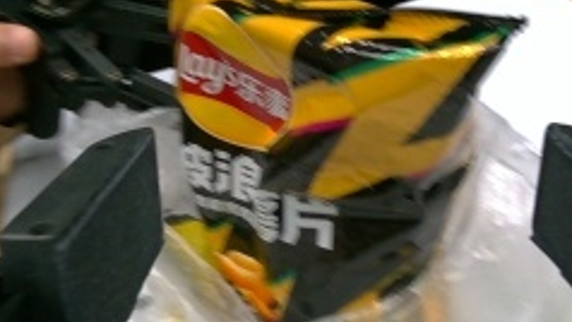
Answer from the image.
* **chip bag position in the image:** (313, 145)
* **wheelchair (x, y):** Not found
* **pixel (520, 135)/pixel (18, 142) closer to camera:** Pixel (520, 135)
